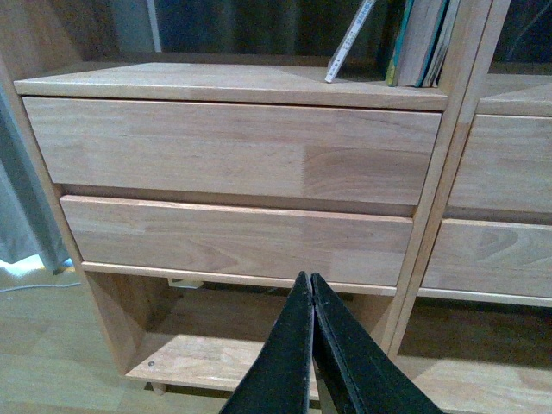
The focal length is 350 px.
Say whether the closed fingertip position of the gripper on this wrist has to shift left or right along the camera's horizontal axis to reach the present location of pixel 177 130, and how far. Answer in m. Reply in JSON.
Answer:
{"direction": "left", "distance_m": 0.139}

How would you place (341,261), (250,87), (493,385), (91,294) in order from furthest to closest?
(493,385), (91,294), (341,261), (250,87)

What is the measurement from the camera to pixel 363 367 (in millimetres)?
64

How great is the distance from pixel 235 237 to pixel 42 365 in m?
0.714

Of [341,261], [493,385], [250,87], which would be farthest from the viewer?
[493,385]

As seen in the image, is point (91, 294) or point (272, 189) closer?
point (272, 189)

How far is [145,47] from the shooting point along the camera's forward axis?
793 millimetres

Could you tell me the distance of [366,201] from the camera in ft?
1.585

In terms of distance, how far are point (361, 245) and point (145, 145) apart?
345 millimetres

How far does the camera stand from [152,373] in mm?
767

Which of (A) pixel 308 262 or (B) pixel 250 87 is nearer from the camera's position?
(B) pixel 250 87

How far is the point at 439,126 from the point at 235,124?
0.834ft

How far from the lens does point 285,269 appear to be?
1.845 ft

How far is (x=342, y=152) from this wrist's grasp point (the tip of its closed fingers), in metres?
0.368

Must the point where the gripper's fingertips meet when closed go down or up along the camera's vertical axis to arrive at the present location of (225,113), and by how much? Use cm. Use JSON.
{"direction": "up", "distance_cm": 14.6}

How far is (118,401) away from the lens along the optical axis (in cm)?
79.5

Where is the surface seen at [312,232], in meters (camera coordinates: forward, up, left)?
(0.517, -0.031, -0.056)

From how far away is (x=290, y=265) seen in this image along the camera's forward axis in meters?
0.556

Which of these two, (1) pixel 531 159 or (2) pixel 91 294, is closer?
(1) pixel 531 159

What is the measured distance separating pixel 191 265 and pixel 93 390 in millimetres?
505

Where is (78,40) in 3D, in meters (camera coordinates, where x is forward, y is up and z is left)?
(0.574, 0.287, 0.333)

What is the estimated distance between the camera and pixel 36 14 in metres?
0.488

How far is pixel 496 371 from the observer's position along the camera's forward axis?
2.593 ft

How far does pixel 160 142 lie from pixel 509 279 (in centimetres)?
56.5

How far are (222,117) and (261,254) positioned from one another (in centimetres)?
22.4

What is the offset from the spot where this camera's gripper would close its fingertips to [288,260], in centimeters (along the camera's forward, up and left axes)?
(45.0, -5.8, -1.2)

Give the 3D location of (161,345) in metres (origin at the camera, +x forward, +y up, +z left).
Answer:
(0.825, -0.322, 0.274)
